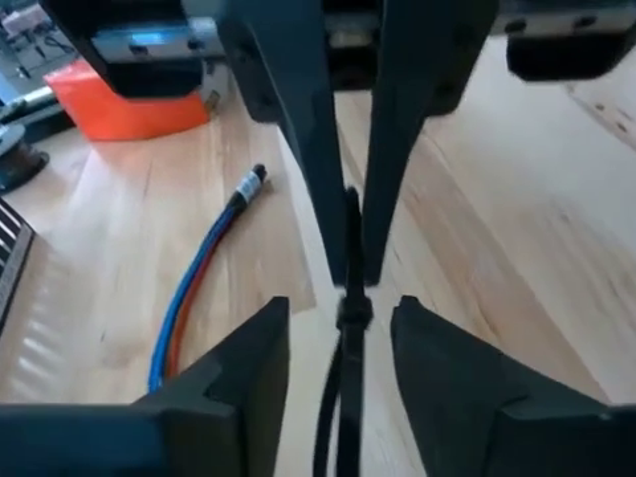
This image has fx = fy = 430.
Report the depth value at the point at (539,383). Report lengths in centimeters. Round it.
~6 centimeters

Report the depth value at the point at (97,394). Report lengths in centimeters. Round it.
~20 centimeters

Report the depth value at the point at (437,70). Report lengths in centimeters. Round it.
~11 centimeters

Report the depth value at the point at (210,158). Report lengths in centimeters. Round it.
~33 centimeters

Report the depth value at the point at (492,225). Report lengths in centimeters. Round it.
~21 centimeters

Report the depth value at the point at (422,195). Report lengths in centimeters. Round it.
~23 centimeters

